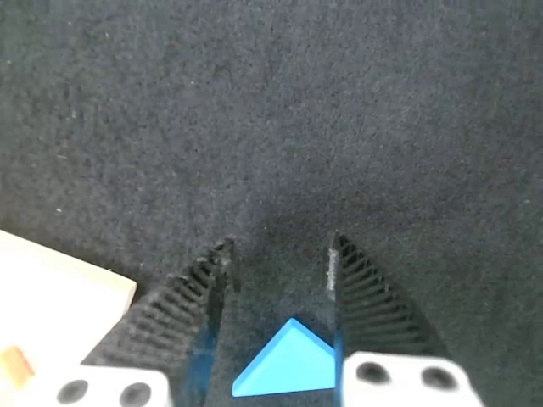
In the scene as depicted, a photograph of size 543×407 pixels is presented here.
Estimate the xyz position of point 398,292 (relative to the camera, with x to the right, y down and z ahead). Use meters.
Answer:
(0.032, 0.024, 0.105)

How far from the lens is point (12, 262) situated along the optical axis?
0.134 meters

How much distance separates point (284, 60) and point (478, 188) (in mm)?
79

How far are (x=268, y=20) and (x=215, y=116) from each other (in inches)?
1.34

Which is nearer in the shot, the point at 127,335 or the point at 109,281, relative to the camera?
the point at 127,335

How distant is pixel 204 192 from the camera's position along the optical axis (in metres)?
0.131

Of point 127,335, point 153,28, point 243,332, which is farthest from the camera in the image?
point 243,332

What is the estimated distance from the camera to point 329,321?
0.460 feet

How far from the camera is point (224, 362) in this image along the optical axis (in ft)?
0.470

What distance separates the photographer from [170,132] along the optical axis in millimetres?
127

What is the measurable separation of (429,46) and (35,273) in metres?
0.153

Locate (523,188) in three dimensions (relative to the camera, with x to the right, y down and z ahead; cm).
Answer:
(8.3, -0.5, 13.2)

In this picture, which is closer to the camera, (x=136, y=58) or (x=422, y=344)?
(x=422, y=344)

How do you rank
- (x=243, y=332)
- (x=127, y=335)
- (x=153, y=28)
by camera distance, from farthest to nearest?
(x=243, y=332) > (x=153, y=28) > (x=127, y=335)

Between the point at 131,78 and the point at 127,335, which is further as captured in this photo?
the point at 131,78

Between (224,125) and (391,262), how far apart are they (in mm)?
75

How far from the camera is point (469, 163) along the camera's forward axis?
0.130 metres

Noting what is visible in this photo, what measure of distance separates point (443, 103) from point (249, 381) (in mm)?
116

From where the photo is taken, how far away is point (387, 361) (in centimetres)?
8.2

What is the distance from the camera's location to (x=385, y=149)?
129 mm

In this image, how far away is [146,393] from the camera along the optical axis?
0.227ft

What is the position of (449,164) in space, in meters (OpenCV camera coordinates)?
(0.057, -0.013, 0.130)

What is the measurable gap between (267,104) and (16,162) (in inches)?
3.39
